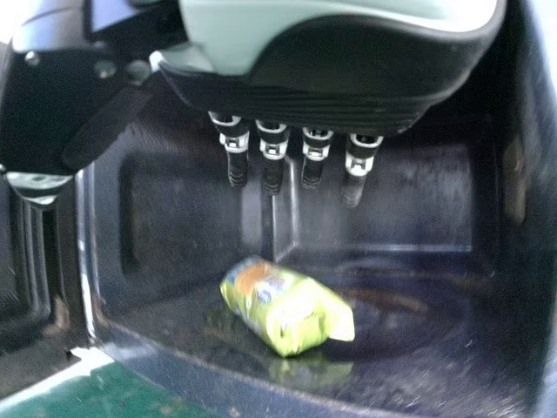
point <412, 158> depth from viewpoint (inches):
14
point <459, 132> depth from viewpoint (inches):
13
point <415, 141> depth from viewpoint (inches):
14
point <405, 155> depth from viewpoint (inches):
15
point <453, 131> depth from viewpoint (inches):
13
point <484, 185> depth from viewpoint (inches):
13
